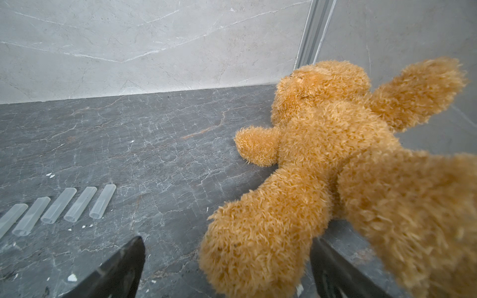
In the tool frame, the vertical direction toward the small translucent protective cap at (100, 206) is down.
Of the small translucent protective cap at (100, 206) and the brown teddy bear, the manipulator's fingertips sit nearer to the brown teddy bear.
